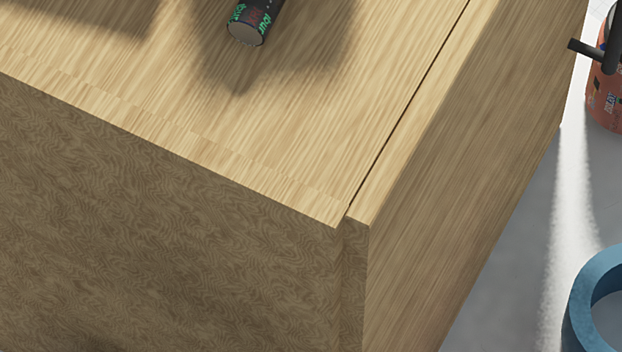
Q: Tell me how far into the scene the spot at (592, 1) sits, measured from the camera.
A: approx. 2.30 m
Q: Tell me the distance from the camera to the spot at (593, 272).
A: approx. 1.37 m
Q: Which has the larger depth value, the spot at (575, 280) or the spot at (128, 218)?
A: the spot at (575, 280)
Q: What's the depth of the spot at (320, 61) in this frame?
A: approx. 1.02 m
Q: From where the camera stands, is the spot at (40, 31) or the spot at (491, 323) closer?
A: the spot at (40, 31)
Q: What is the Euclidean distance between the spot at (592, 1) and the spot at (575, 280)?
A: approx. 0.98 m
